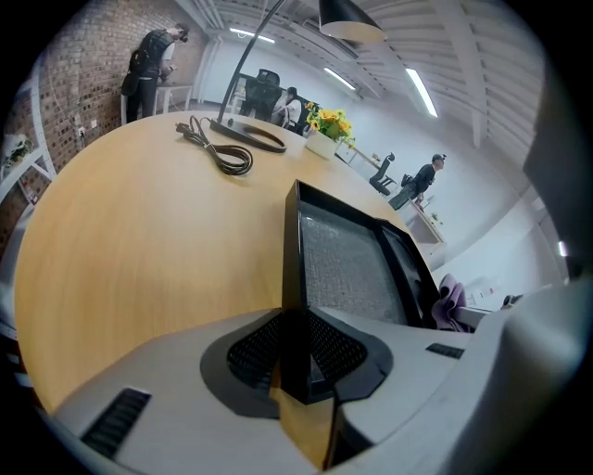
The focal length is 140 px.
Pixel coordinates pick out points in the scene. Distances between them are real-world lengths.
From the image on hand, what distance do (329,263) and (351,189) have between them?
0.335 meters

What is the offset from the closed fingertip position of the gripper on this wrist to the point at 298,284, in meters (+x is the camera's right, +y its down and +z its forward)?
(-0.006, -0.014, 0.000)

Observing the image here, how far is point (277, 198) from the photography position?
201 mm

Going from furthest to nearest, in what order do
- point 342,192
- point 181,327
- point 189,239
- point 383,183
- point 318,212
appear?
point 383,183 → point 342,192 → point 318,212 → point 189,239 → point 181,327

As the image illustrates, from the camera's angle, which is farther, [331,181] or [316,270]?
[331,181]

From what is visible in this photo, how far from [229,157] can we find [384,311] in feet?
1.078

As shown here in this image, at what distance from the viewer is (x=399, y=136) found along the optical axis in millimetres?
2645

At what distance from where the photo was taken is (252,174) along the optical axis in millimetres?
213

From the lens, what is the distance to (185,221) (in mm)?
117

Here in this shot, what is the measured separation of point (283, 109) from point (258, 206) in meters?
2.238

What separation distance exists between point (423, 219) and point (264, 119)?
311.5 centimetres

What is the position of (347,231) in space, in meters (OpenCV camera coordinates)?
(0.078, -0.006, 0.204)

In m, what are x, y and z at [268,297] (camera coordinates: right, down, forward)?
(-0.023, 0.053, 0.112)

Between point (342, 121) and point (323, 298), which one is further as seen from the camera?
point (342, 121)

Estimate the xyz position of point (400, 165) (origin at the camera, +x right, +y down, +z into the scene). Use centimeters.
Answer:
(256.4, -171.2, 275.1)

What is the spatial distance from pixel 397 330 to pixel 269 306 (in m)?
0.092

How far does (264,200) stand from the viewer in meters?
0.185

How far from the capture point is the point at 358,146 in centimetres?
362.9

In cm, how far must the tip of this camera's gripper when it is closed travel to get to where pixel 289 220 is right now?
8.4

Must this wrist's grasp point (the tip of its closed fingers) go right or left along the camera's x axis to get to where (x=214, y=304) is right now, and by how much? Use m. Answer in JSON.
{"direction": "left", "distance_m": 0.069}

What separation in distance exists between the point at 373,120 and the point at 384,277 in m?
5.001

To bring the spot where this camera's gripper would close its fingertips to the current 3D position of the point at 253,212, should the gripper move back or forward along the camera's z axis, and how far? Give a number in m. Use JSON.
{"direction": "forward", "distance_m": 0.054}

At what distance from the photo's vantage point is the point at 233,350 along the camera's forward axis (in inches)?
2.12

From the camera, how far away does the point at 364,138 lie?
3.427 m

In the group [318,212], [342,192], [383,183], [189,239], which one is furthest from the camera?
[383,183]

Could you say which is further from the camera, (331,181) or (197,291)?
(331,181)

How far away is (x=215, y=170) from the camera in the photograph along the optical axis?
181mm
